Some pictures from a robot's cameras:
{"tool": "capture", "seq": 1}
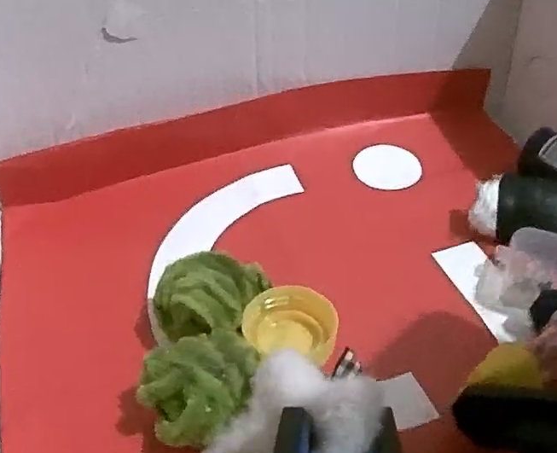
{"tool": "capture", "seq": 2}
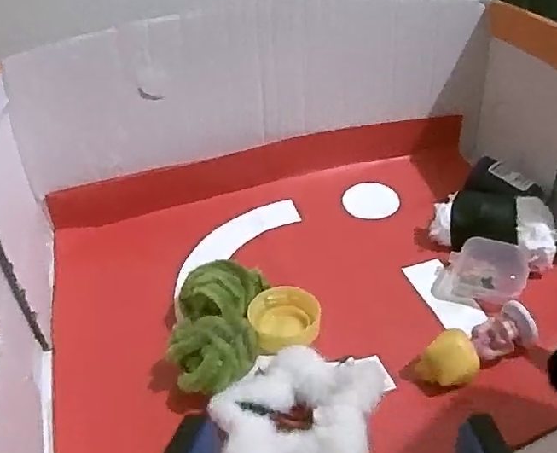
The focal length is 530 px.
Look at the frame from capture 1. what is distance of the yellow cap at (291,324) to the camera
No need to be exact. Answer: It's roughly 0.17 m from the lens.
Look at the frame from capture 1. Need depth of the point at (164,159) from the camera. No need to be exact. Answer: 0.24 m.
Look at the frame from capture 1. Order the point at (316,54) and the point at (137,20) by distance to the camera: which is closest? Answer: The point at (137,20), it seems.
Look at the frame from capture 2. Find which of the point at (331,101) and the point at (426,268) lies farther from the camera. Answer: The point at (331,101) is further away.
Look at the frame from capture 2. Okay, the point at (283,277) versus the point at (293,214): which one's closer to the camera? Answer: I'd say the point at (283,277).
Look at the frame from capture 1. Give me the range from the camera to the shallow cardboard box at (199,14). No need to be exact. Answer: Approximately 0.21 m.
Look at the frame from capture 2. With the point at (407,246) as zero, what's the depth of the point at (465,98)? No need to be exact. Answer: It's 0.05 m farther away.
